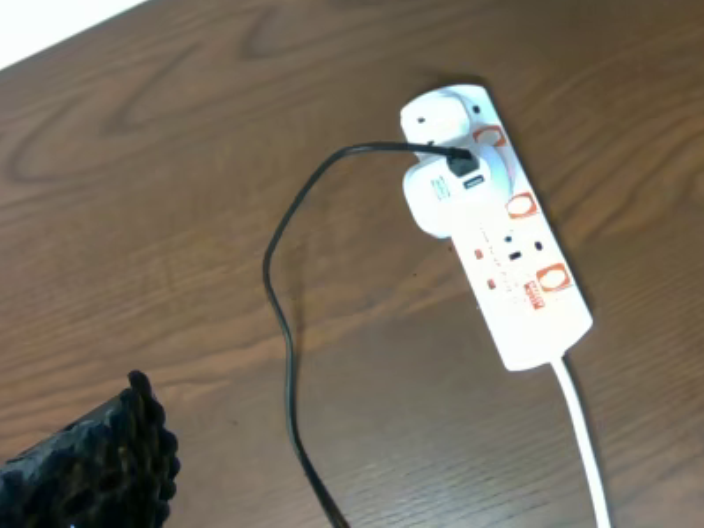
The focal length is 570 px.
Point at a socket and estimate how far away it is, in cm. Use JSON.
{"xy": [486, 216], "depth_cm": 39.7}
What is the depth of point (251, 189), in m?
0.465
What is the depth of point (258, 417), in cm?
42.4
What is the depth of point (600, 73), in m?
0.437
